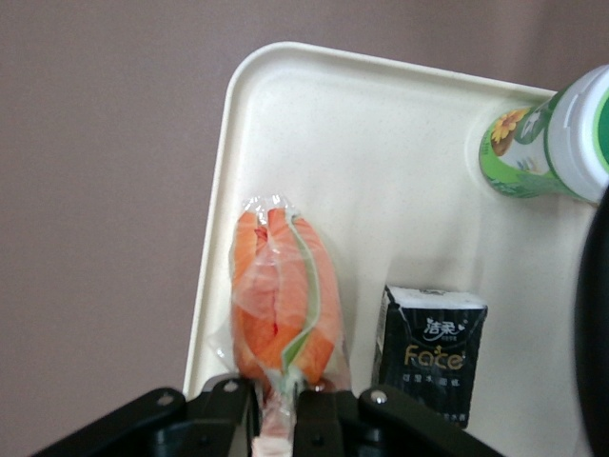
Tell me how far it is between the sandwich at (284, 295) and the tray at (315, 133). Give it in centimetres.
11.0

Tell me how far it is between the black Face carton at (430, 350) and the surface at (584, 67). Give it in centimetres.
18.3

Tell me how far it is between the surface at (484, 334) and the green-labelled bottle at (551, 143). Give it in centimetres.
12.6

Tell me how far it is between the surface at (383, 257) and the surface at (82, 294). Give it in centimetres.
18.4

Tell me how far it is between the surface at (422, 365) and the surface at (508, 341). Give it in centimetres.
6.8

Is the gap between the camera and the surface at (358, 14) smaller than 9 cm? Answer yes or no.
no

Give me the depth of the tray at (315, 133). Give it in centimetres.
21.0

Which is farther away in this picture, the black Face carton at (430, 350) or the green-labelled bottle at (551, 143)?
black Face carton

